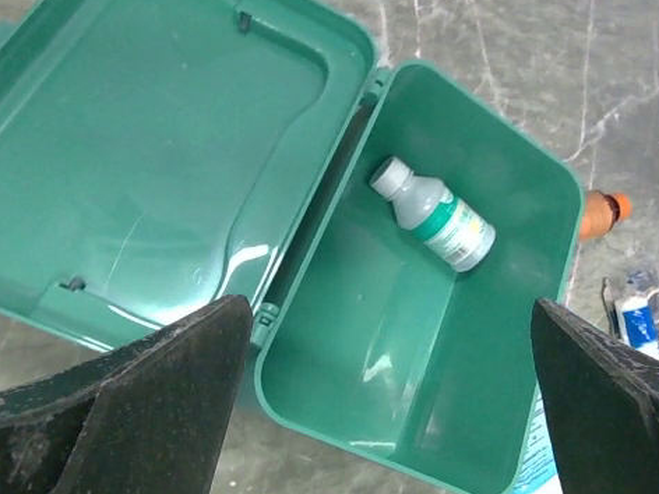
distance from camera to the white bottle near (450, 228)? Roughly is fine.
40 cm.
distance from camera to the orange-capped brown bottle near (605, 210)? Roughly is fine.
50 cm.
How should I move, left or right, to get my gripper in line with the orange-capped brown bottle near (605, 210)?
Right.
